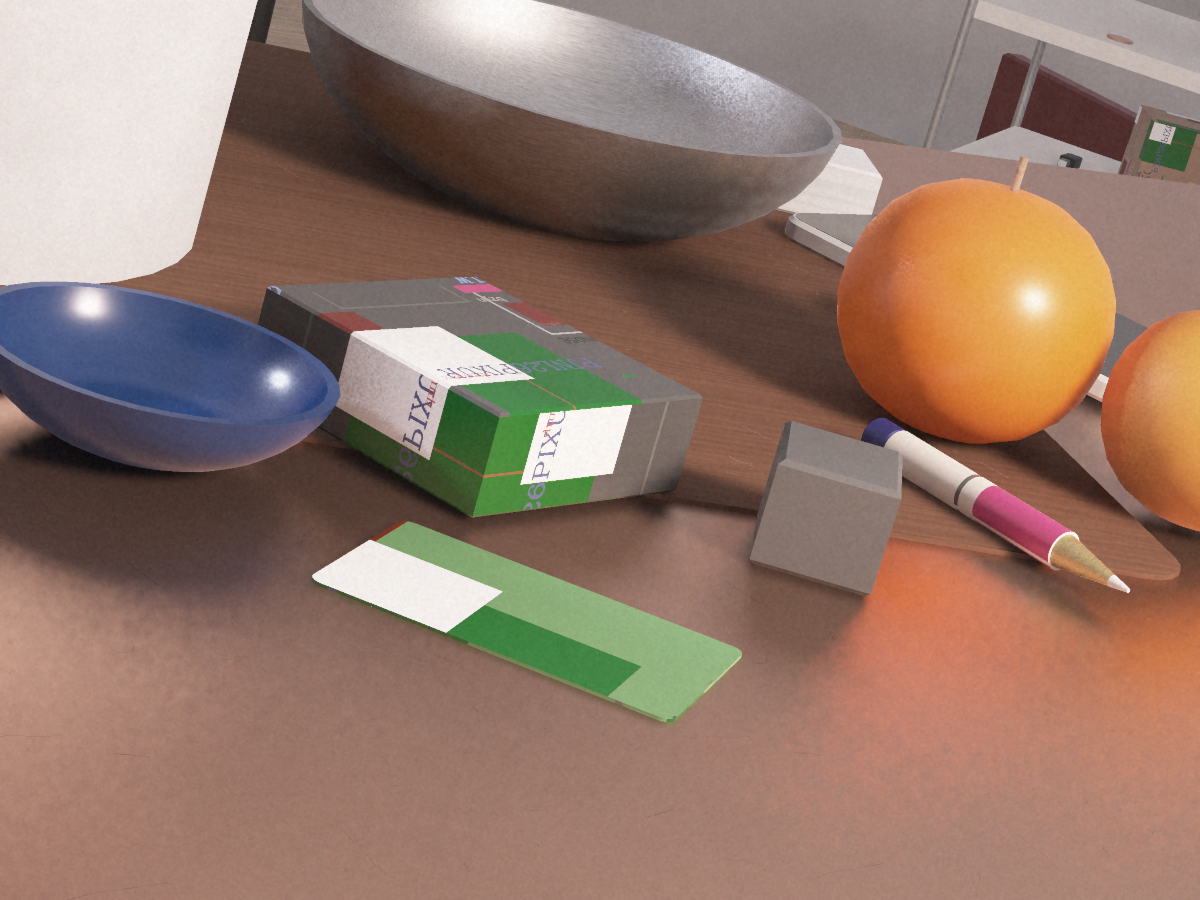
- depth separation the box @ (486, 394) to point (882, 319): 135 mm
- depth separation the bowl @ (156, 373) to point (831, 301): 264 mm
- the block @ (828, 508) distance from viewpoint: 761 mm
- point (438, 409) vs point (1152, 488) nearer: Point (438, 409)
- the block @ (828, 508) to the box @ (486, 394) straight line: 88 mm
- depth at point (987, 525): 835 mm
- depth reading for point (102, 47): 798 mm
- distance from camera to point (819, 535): 763 mm
